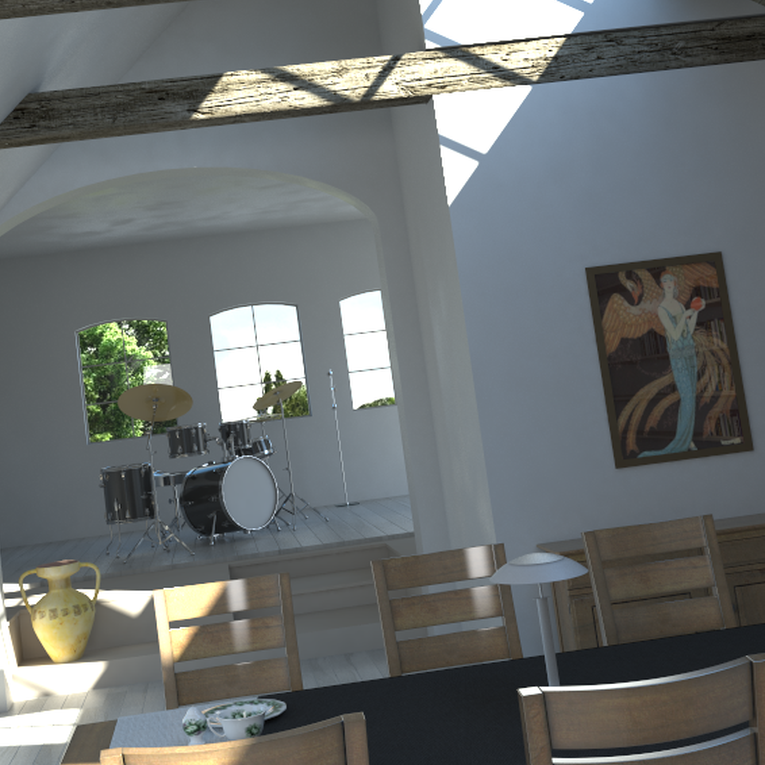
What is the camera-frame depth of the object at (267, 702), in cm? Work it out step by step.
Edge pixels: (206, 720), (284, 702)
True size across the line of sight ≈ 21.8 cm
Size in the image = √((284 - 206)² + (720 - 702)²) = 80 px
Focal length ≈ 1200 px
Depth = focal length · true size / size in the image = 1200 · 21.8 / 80 = 327.0 cm
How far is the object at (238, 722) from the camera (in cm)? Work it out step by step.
Edge pixels: (208, 719), (266, 713)
True size across the line of sight ≈ 14.2 cm
Size in the image = √((266 - 208)² + (719 - 713)²) = 58 px
Depth = focal length · true size / size in the image = 1200 · 14.2 / 58 = 293.8 cm
